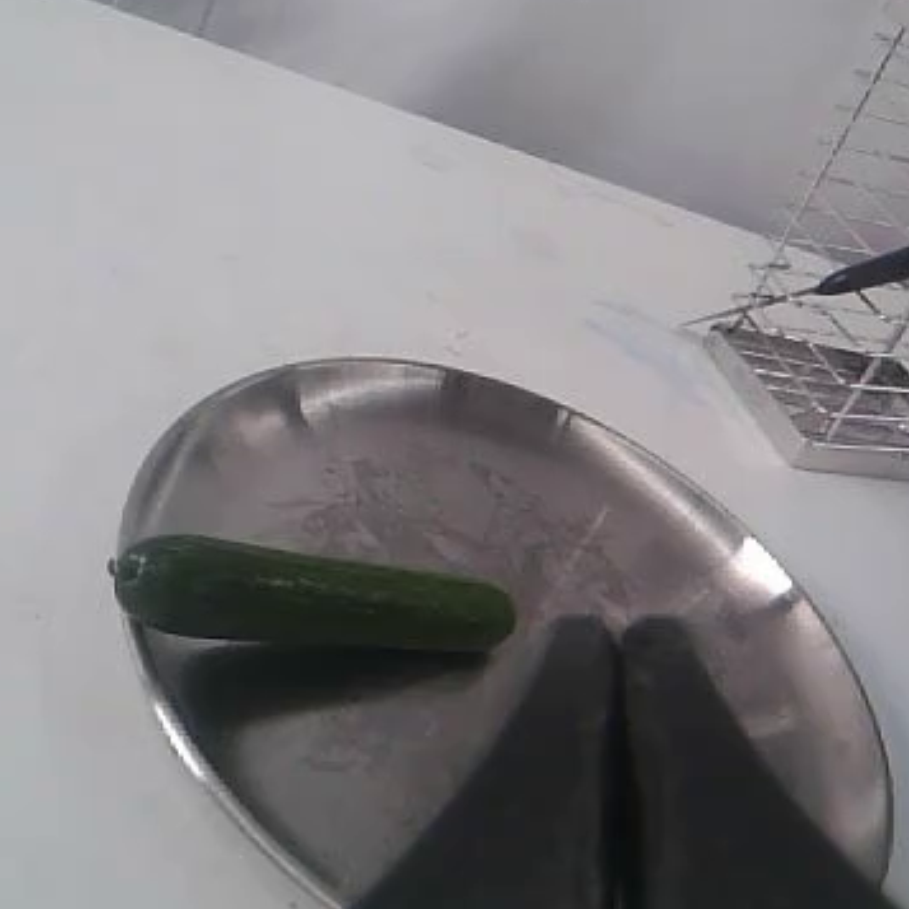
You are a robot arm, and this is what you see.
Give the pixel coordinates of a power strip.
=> Not in frame.
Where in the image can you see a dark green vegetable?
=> (x=314, y=597)
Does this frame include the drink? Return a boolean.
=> False
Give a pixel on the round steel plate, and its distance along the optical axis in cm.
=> (x=798, y=663), 44 cm
